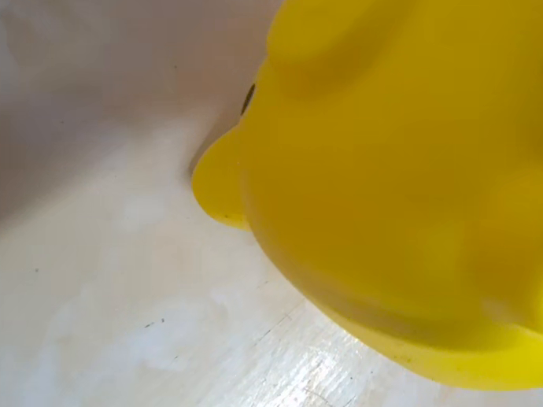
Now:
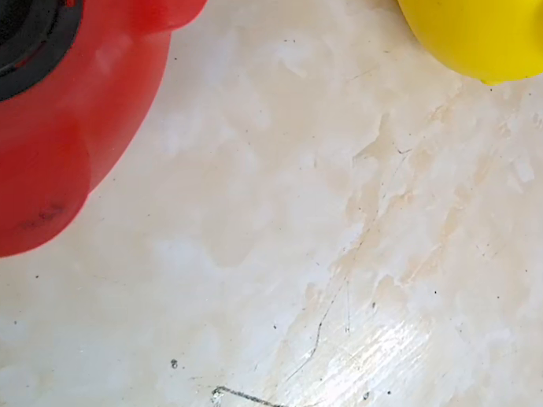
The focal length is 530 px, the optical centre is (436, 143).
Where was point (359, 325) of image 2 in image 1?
out of view
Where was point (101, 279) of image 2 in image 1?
out of view
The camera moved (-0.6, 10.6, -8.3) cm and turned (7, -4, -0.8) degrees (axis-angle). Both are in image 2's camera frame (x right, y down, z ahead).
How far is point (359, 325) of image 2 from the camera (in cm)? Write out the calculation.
Match in image 1: out of view, so can't triangulate
Depth ~ 23.8 cm
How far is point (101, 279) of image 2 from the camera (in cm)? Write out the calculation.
Match in image 1: out of view, so can't triangulate
Depth ~ 17.9 cm
